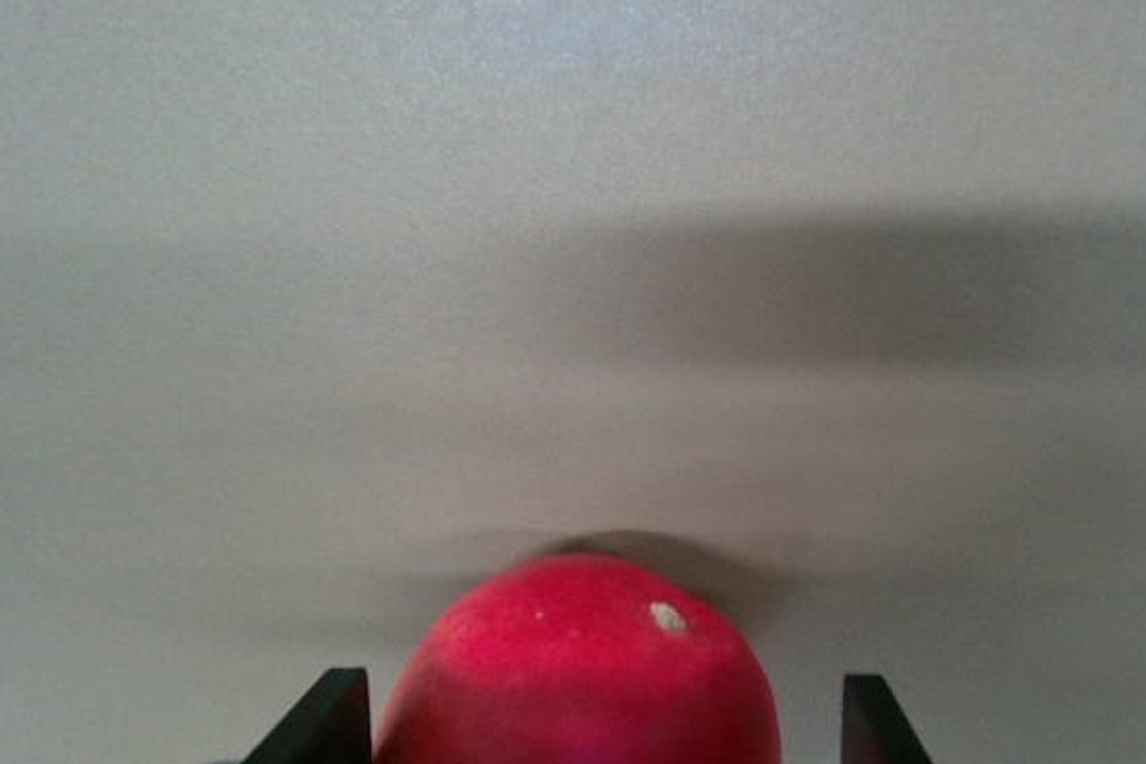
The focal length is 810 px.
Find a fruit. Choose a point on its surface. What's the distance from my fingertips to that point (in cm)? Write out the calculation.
Where the fingertips would meet: at (612, 692), depth ≈ 16.4 cm
Fruit: at (580, 733), depth ≈ 13.5 cm
Forward = object depth - fingertip depth = 13.5 - 16.4 = -2.9 cm
Right of the fingertips ≈ -0.4 cm
Down from the fingertips ≈ -0.4 cm
Distance = sqrt(forward^2 + right^2 + down^2) = sqrt((-2.9)^2 + (-0.4)^2 + (-0.4)^2) = 3.0 cm
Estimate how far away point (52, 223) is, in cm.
17.3
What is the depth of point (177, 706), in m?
0.210
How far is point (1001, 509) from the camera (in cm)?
16.9
